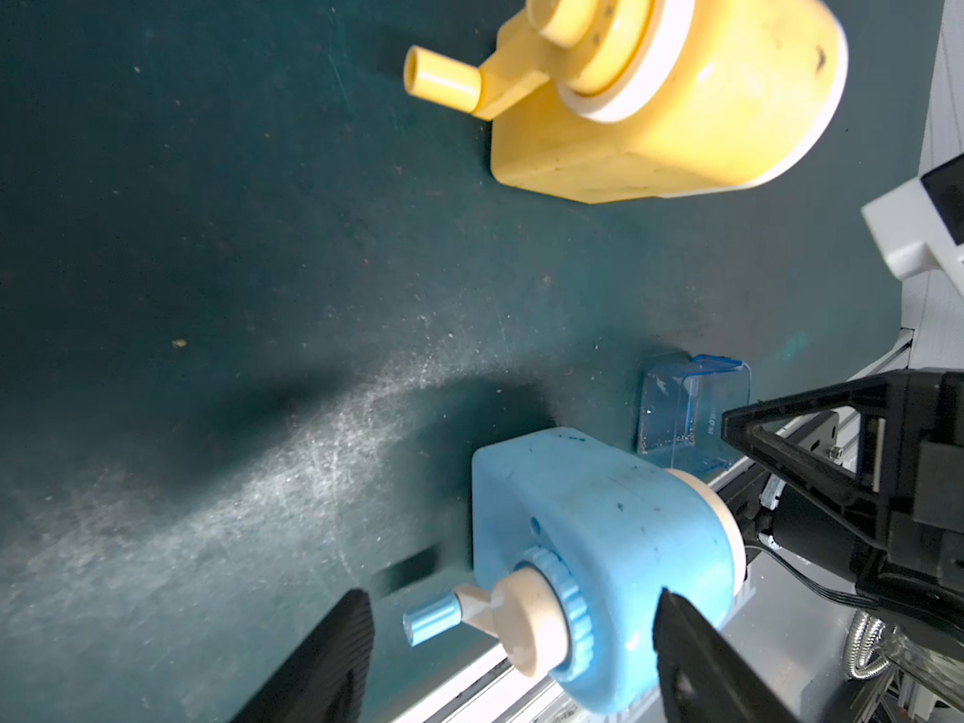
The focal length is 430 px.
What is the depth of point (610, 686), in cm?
11.5
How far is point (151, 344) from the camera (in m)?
0.107
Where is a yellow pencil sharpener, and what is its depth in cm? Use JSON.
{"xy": [637, 98], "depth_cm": 9.4}
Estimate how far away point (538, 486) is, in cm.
14.0
